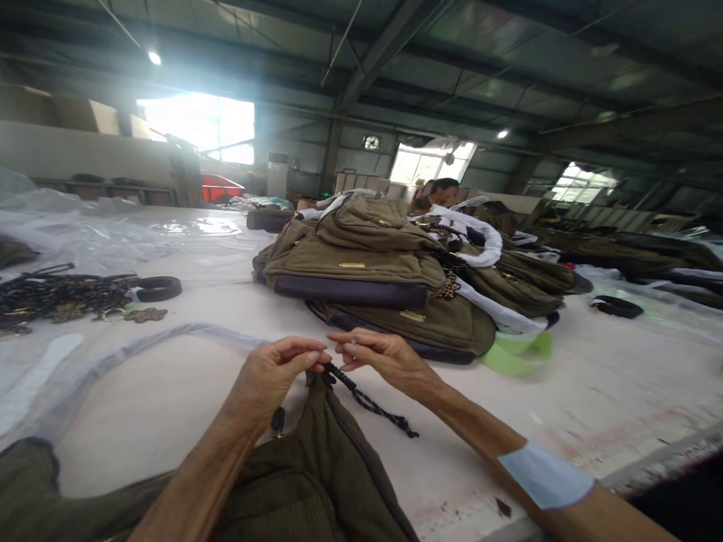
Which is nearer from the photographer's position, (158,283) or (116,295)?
(116,295)

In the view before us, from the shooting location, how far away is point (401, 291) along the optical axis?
405 mm

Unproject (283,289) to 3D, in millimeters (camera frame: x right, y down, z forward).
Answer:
(-138, 43, 393)

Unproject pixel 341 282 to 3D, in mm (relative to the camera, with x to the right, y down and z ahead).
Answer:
(-37, 27, 398)

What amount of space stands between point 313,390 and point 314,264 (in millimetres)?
250

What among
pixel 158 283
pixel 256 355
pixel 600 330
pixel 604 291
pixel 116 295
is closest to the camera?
pixel 256 355

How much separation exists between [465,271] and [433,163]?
9.307 meters

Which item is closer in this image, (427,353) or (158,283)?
(427,353)

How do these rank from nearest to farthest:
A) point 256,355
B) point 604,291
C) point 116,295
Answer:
point 256,355
point 116,295
point 604,291

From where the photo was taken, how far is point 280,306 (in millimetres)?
511

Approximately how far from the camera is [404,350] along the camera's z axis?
0.275 m

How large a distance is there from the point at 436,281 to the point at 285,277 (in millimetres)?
259

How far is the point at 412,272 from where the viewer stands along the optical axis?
416mm

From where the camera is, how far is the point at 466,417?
0.844 ft

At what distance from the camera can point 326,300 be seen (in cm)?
40.3

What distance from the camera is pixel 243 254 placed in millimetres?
748

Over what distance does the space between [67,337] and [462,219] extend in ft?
2.787

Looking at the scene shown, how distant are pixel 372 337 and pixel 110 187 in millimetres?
2682

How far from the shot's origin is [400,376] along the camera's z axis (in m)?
0.260

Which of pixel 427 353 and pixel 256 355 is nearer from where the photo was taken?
pixel 256 355

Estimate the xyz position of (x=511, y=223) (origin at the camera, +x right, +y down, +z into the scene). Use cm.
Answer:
(73.5, -31.7, 130.8)

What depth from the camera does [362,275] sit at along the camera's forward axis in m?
0.403

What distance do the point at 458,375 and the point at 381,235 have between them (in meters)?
0.324
